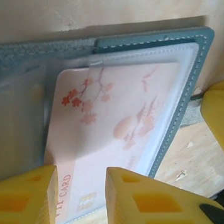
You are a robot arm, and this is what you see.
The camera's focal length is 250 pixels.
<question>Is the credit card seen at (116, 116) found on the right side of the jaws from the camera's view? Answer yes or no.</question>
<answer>yes</answer>
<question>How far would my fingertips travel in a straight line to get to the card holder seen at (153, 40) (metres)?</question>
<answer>around 0.057 m</answer>
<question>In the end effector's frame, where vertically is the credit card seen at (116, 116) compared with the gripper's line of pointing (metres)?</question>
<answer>0.019 m up</answer>
